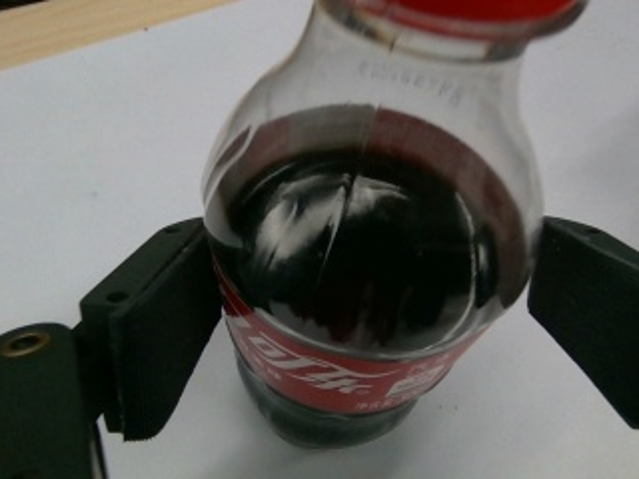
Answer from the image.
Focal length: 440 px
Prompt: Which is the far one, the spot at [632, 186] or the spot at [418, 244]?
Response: The spot at [632, 186]

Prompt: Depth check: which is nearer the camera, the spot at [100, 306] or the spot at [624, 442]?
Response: The spot at [100, 306]

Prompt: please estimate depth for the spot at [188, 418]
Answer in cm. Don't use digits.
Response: Fifteen centimetres

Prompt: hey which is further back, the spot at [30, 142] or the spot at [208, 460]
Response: The spot at [30, 142]

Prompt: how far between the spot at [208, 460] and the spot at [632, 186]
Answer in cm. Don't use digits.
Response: Twenty-five centimetres

